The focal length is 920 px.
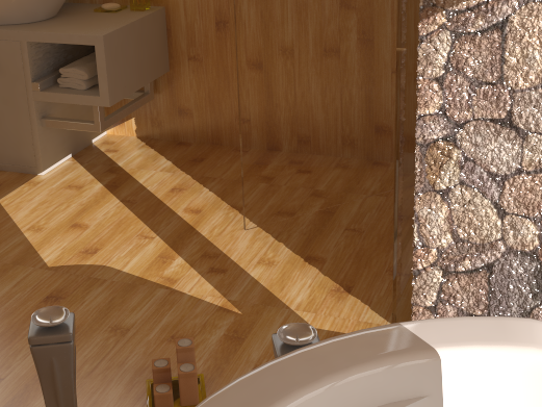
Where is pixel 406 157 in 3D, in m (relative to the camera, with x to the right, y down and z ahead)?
(0.32, -0.11, 2.19)

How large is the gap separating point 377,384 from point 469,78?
1.12 m

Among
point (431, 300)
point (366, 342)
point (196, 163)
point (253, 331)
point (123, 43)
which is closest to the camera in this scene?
point (366, 342)

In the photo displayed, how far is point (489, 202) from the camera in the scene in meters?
2.16

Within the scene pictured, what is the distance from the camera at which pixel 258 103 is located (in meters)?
2.85

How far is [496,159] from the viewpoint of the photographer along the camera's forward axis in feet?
6.95

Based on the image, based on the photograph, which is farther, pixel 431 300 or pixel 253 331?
pixel 253 331

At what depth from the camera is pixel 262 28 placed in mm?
2770

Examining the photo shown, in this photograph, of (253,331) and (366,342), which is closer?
(366,342)

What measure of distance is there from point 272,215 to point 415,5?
3.75 feet

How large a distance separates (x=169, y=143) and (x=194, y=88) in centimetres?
26

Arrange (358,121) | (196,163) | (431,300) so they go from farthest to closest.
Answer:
(196,163) → (358,121) → (431,300)

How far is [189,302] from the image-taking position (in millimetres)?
2631

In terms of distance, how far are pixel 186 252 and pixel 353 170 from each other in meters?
0.64

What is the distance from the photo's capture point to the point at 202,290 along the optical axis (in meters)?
2.69

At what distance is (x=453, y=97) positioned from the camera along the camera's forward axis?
6.87ft

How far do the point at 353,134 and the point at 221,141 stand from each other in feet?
2.83

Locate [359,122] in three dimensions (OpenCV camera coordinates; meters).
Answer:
(0.29, -0.27, 3.08)

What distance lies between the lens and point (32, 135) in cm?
350

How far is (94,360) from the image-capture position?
7.79 ft

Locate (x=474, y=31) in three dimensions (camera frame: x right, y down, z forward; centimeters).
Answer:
(45, -38, 202)

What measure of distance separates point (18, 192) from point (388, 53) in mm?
1452

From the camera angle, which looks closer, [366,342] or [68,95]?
[366,342]
